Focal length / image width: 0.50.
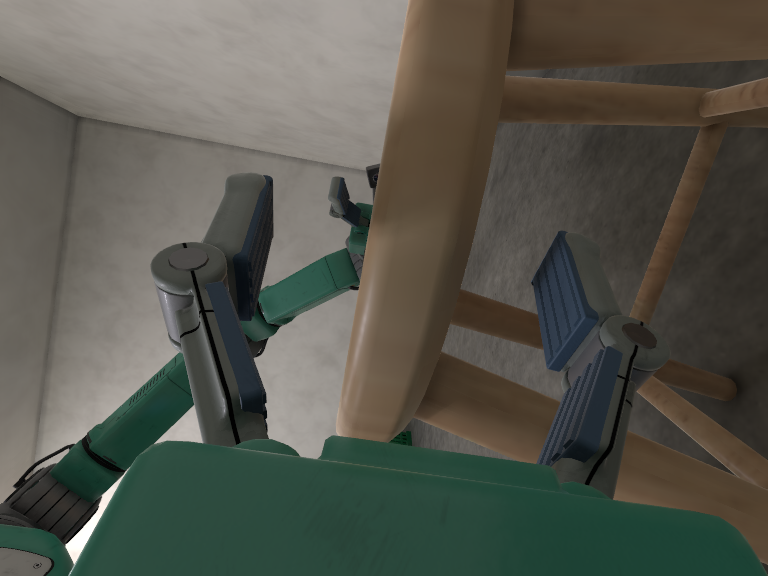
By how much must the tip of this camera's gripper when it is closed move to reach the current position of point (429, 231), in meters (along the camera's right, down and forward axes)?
(0.004, -0.002, -0.015)

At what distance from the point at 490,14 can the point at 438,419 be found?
156 millimetres

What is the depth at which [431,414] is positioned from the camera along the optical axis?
0.183 metres

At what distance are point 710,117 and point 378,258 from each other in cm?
39.3

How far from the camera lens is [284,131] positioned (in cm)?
228.1

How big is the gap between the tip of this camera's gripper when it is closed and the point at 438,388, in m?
0.082

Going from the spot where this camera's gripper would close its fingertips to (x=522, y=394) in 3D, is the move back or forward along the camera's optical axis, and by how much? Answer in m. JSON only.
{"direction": "forward", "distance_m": 0.060}

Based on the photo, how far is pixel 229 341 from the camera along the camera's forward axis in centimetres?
7.1

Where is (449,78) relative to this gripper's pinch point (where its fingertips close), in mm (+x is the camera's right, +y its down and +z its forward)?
(9, -42, -20)

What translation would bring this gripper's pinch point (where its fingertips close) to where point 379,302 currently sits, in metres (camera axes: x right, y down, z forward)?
(-0.010, 0.018, -0.007)

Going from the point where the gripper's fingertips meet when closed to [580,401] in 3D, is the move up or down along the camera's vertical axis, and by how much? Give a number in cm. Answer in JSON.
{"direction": "down", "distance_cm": 3.7}

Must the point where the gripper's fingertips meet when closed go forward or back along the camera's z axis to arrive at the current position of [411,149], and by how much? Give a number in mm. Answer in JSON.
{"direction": "back", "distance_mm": 20}

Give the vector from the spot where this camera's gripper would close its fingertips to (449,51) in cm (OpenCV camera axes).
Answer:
(0.9, -5.0, -2.0)

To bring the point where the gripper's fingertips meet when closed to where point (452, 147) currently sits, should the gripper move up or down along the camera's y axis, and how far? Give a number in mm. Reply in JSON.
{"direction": "up", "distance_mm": 24}

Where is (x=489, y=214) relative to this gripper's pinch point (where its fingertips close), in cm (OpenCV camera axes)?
(40.0, -27.1, 139.8)

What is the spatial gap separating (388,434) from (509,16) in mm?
153

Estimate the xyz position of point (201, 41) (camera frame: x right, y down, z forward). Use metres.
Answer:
(-0.641, -0.866, 1.382)

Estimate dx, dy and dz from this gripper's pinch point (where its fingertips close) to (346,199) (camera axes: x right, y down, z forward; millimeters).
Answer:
(-47, -76, 274)

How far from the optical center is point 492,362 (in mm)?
1228

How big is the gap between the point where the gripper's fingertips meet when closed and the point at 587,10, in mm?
102
